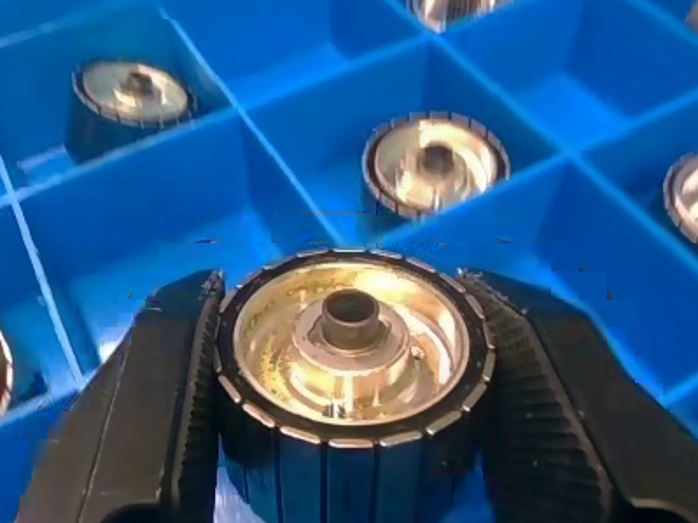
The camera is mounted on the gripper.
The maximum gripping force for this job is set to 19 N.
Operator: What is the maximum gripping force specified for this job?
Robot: The maximum gripping force specified for this job is 19 N.
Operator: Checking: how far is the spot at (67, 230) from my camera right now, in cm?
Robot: 15.3 cm
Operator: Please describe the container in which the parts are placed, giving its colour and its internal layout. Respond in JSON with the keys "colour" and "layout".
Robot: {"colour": "blue", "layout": "divided into compartments"}
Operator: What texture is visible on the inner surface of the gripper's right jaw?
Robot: Ridged, with parallel grooves
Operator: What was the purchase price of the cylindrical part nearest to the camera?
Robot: Cannot be determined from the photo
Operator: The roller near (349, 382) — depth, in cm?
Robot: 7.9 cm
